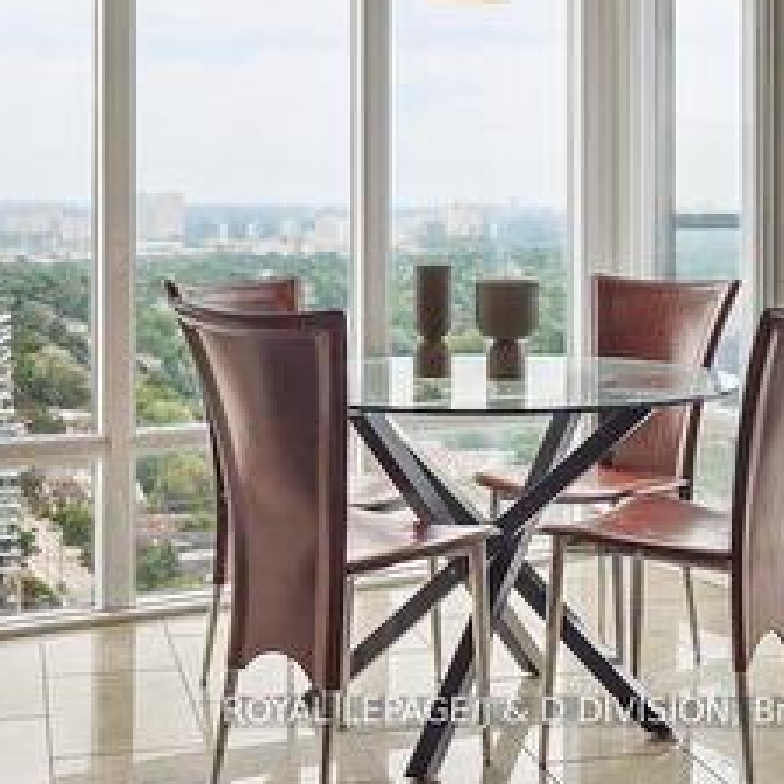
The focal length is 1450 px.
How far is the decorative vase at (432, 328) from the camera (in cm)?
374.0
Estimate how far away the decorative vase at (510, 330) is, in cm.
365.6
